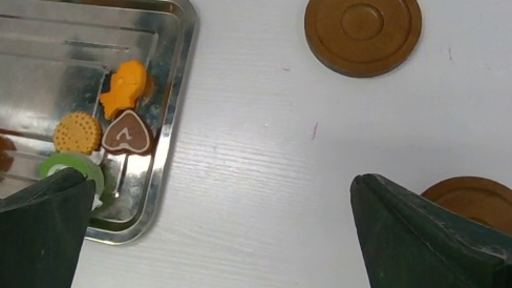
**Question:** On a round trip from its current spot to the orange fish-shaped sweet and back, does the gripper's return leg head left in the camera view?
[A] no [B] yes
**Answer:** A

**Question:** Suppose someone pokes the orange fish-shaped sweet so it slides left in the picture; does it go toward the centre or away from the centre of the frame?
[A] away from the centre [B] toward the centre
**Answer:** A

